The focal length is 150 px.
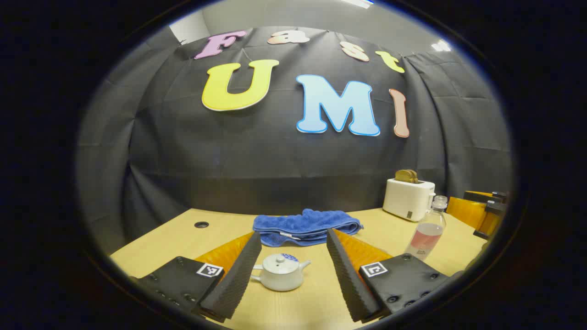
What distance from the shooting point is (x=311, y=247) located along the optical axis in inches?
13.90

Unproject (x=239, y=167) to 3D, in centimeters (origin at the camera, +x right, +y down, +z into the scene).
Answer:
(-21.3, -0.4, 54.5)

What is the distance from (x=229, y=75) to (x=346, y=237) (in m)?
0.764

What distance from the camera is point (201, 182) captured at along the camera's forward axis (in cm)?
53.2

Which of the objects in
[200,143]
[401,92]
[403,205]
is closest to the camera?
[403,205]

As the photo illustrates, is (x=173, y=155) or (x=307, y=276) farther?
(x=173, y=155)

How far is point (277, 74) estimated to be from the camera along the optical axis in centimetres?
54.5

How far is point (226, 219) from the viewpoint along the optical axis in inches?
19.92

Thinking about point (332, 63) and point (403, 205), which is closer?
point (403, 205)

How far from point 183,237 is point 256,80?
0.731 meters

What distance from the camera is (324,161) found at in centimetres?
57.1

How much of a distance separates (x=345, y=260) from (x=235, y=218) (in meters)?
0.546

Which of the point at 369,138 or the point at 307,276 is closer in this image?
the point at 307,276

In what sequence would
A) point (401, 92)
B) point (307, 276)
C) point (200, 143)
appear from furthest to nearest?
point (401, 92) → point (200, 143) → point (307, 276)

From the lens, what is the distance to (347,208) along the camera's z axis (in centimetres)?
59.5

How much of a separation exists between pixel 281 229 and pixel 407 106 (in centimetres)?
92.5

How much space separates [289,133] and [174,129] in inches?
20.31

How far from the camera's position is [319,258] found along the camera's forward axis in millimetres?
297

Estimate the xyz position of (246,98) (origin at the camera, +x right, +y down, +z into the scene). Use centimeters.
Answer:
(-19.5, -32.2, 51.4)

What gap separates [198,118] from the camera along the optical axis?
0.492m

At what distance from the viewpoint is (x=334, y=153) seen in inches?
22.53

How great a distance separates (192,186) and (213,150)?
21.1cm

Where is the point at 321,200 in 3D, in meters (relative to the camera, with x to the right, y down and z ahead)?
(0.115, 0.150, 0.584)
